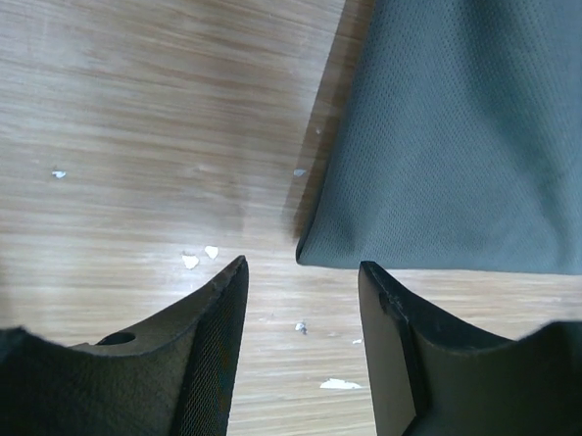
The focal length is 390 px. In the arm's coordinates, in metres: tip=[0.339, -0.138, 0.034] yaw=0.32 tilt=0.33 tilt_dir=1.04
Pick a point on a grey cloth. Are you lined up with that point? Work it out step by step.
Grey cloth: pixel (480, 155)
Where the gripper would land: (295, 234)
Offset right in the image ≈ 0.077 m
Offset up in the image ≈ 0.029 m
Image right, in the arm's axes = (cos(yaw), sin(yaw)) = (cos(0.32), sin(0.32)) = (0.949, 0.315)
Image up, in the arm's axes = (-sin(yaw), cos(yaw)) = (-0.315, 0.949)
Move = offset right × image right + offset up × image up = 0.077 × (0.949, 0.315) + 0.029 × (-0.315, 0.949) = (0.064, 0.052) m
Goal = tip + move = (0.339, -0.138) + (0.064, 0.052) = (0.403, -0.086) m
Distance to move = √(0.064² + 0.052²) = 0.082 m
Lined up (within 0.02 m)? 0.082 ≥ 0.02, so no
